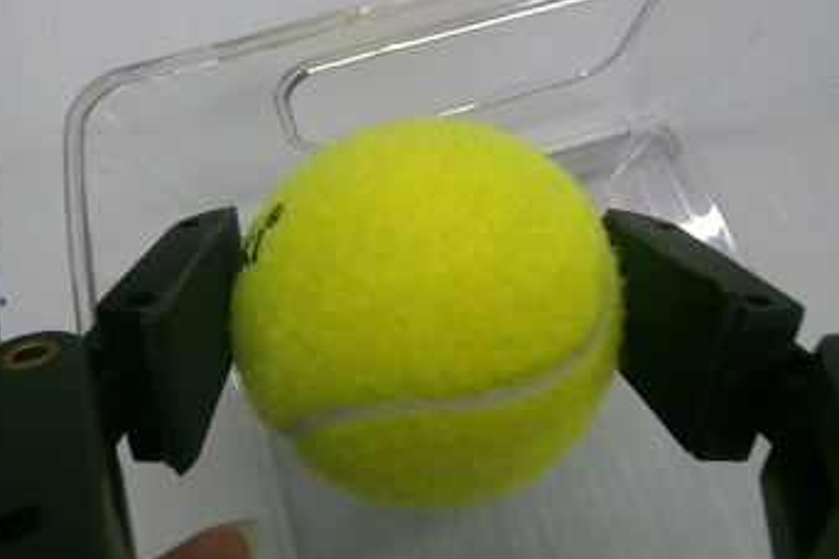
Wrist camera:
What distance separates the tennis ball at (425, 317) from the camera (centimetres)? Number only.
7.8

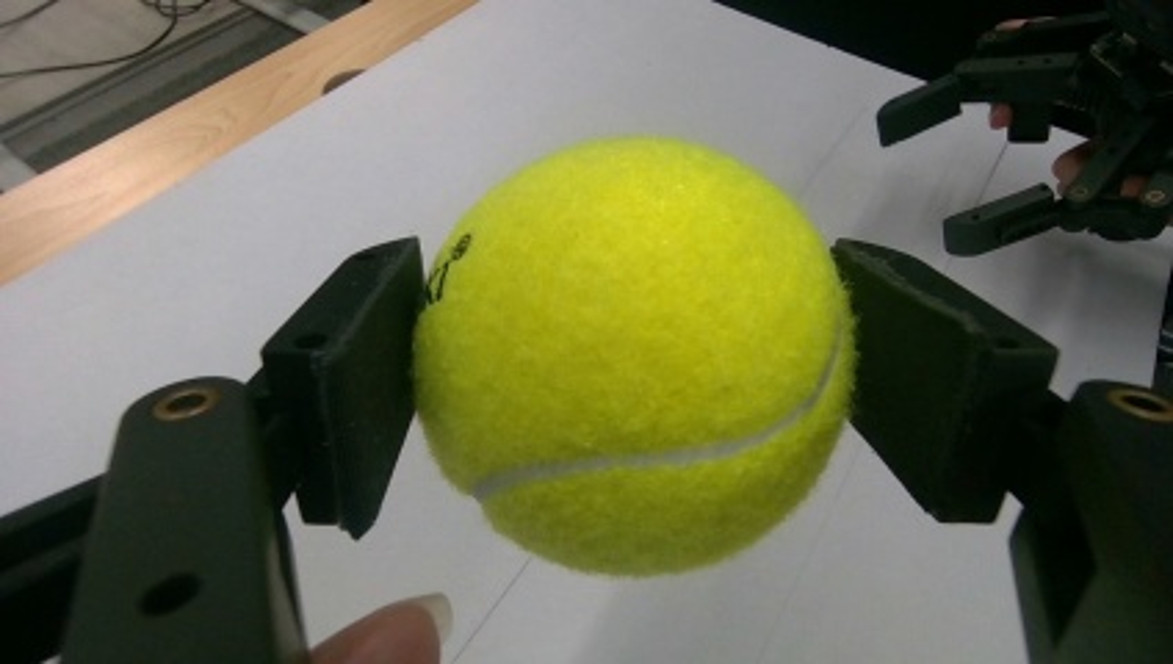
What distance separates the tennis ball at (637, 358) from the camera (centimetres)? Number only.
7.9

